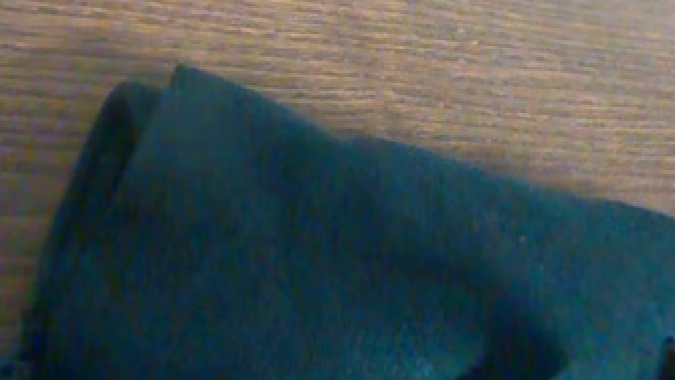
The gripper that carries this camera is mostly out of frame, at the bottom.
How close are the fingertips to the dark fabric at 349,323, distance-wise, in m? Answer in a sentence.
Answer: Measured at the fingertips, my distance to the dark fabric at 349,323 is 0.022 metres.
